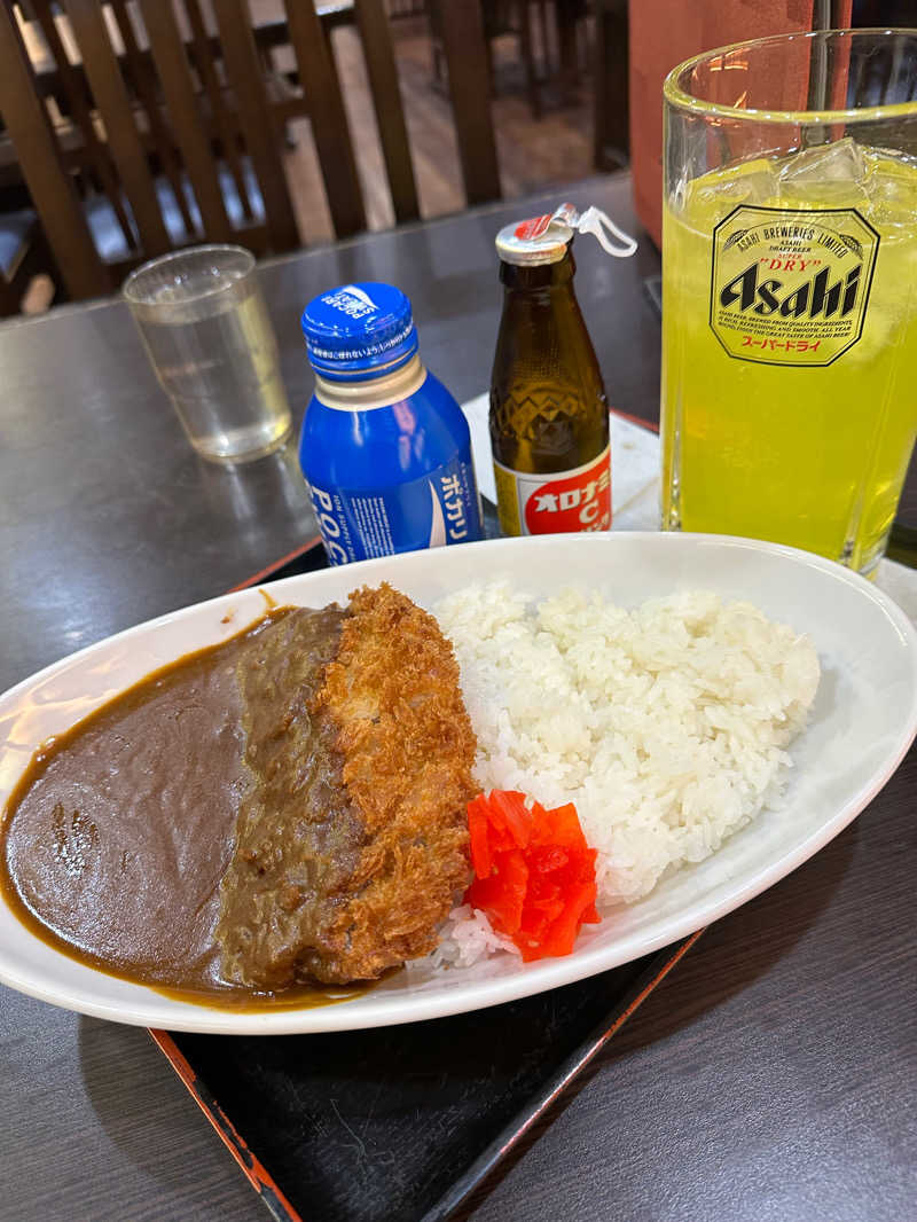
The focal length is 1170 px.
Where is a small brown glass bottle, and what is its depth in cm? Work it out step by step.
Pixel: (547, 391)
Edge pixels: (534, 222), (556, 531)
Size in the image = sqrt((556 - 534)^2 + (531 - 222)^2) = 310 px
Real size ≈ 12.1 cm
Distance from the camera = focal length * real size / size in the image = 1170 * 12.1 / 310 = 45.7 cm
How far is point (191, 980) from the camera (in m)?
0.361
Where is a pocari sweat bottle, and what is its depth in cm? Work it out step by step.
Pixel: (381, 431)
Edge pixels: (346, 284), (407, 549)
Size in the image = sqrt((407 - 346)^2 + (549 - 284)^2) = 272 px
Real size ≈ 10.0 cm
Distance from the camera = focal length * real size / size in the image = 1170 * 10.0 / 272 = 43.0 cm
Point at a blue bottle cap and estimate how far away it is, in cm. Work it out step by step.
Pixel: (359, 331)
Edge pixels: (306, 341), (413, 320)
Size in the image = sqrt((413 - 306)^2 + (341 - 320)^2) = 109 px
Real size ≈ 3.8 cm
Distance from the camera = focal length * real size / size in the image = 1170 * 3.8 / 109 = 40.8 cm
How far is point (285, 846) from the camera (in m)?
0.367
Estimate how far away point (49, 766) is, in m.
0.422
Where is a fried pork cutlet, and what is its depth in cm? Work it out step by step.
Pixel: (352, 809)
Edge pixels: (294, 981), (418, 608)
Size in the image = sqrt((418 - 294)^2 + (981 - 608)^2) = 393 px
Real size ≈ 12.3 cm
Distance from the camera = focal length * real size / size in the image = 1170 * 12.3 / 393 = 36.6 cm
